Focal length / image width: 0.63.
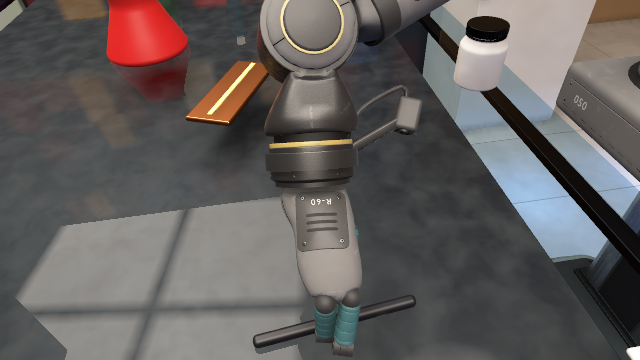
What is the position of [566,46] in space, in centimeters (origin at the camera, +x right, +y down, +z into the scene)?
(106.8, -57.9, 177.1)

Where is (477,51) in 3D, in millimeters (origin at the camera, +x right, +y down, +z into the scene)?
(218, -178, 565)

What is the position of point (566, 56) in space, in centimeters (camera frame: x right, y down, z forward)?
(108.9, -54.5, 180.4)

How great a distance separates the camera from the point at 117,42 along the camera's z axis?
2.317 ft

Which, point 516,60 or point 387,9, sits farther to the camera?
point 516,60

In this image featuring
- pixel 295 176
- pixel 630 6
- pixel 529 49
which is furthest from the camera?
pixel 630 6

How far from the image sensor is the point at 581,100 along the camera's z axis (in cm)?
60.6

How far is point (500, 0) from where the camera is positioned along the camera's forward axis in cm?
159.3

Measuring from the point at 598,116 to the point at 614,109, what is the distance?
0.092 ft

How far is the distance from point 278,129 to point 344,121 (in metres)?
0.043

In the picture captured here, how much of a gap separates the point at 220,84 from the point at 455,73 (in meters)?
0.362

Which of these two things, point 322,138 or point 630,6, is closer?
point 322,138

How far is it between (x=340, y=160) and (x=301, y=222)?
0.049 metres

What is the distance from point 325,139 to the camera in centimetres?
26.6

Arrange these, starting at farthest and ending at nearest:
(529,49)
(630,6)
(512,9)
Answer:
(630,6) > (529,49) > (512,9)

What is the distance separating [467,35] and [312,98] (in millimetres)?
407

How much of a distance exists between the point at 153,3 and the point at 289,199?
1.943 ft

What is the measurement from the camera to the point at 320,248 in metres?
0.265

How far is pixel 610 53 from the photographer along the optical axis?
251.6 centimetres

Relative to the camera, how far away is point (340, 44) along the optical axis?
0.257 m

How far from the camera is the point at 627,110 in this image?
0.531 meters

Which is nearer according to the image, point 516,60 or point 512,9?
point 512,9

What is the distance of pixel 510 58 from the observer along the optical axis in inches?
69.69
